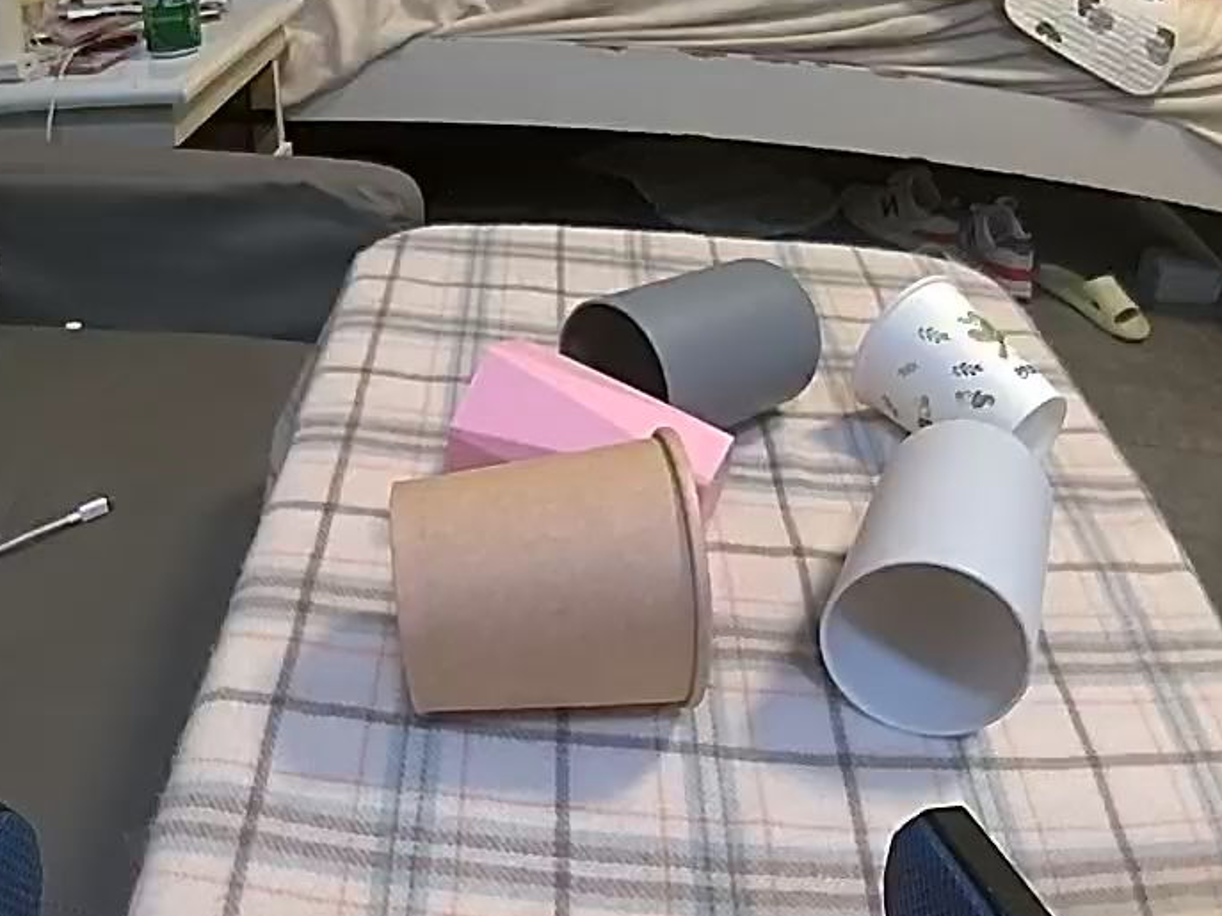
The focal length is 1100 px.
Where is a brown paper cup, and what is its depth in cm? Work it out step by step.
Position in the image: (554, 580)
Opposite edges: (395, 599), (706, 563)
Span in pixels = sqrt((706 - 395)^2 + (599 - 563)^2) = 313 px
Actual span ≈ 8.8 cm
Distance = focal length * actual span / span in pixels = 1100 * 8.8 / 313 = 30.9 cm
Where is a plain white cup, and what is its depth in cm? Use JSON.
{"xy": [929, 628], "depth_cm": 32.6}
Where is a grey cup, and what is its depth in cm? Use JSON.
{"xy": [723, 340], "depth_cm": 43.5}
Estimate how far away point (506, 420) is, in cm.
39.3
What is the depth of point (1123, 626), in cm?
37.2
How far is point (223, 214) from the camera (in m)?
0.92
